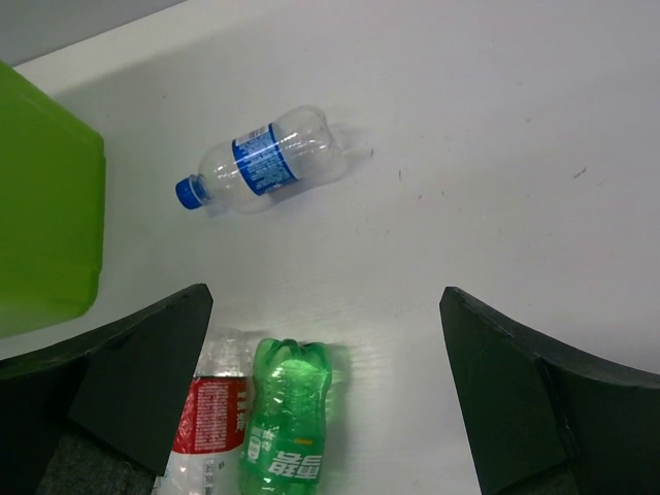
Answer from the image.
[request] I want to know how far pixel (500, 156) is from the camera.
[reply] 35.1 centimeters
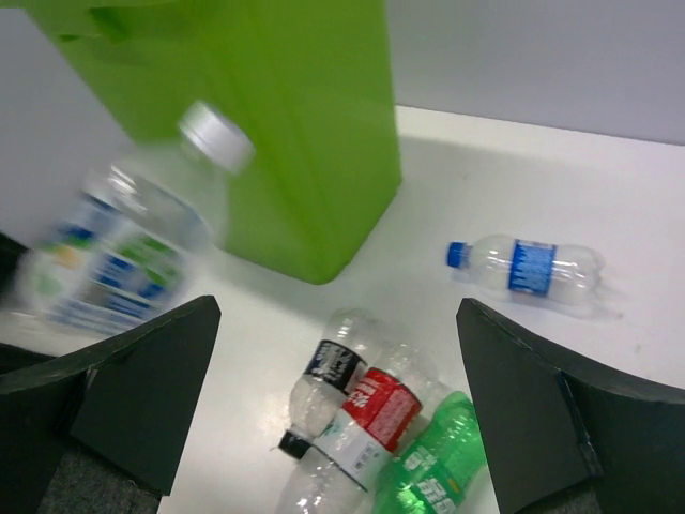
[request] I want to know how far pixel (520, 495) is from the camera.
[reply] 9.3 centimeters
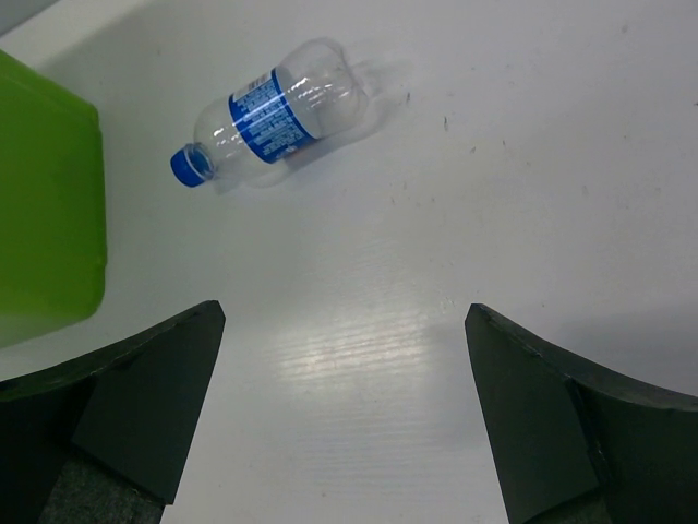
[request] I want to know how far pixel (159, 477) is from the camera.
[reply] 10.6 centimeters
